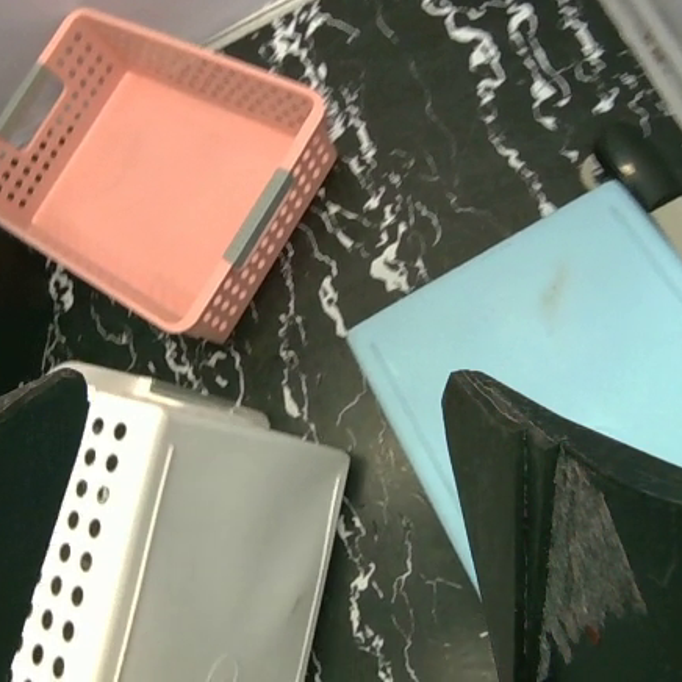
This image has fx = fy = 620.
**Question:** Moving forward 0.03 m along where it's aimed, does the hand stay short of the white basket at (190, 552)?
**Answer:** nope

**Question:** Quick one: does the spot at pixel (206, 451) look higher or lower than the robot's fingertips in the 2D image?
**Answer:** lower

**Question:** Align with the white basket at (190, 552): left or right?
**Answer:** left

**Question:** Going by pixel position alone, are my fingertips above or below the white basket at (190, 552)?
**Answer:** above

